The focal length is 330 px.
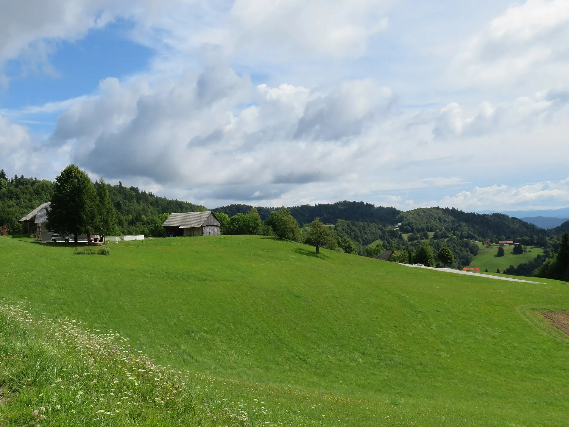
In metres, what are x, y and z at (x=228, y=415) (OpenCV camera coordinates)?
(-1.40, 5.09, 8.28)

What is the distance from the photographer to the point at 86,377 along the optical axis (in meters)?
7.53

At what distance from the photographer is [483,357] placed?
87.6ft

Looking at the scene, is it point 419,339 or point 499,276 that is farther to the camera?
point 499,276

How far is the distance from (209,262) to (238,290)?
1452 cm

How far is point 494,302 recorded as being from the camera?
41.6 meters

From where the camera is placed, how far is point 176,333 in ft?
80.2

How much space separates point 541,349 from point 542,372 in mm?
4997

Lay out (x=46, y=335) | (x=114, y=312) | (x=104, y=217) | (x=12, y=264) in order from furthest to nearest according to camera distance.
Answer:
1. (x=104, y=217)
2. (x=12, y=264)
3. (x=114, y=312)
4. (x=46, y=335)

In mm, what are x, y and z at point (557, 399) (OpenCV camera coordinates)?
(16428, 11211, 19881)

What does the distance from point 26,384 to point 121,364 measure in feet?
9.50

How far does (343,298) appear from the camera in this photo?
3590 centimetres

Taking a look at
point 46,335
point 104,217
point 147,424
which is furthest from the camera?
point 104,217

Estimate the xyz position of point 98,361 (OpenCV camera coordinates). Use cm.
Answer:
(-512, 408, 903)

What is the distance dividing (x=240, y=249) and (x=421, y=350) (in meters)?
40.6

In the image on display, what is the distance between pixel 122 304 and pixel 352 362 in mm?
19024

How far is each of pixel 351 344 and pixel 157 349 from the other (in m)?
14.7

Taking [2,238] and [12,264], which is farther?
[2,238]

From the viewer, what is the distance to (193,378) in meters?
14.9

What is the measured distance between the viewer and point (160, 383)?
867 centimetres

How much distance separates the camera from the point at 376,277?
164 ft

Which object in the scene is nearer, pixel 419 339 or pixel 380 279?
pixel 419 339

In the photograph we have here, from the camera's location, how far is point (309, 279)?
42.4 meters
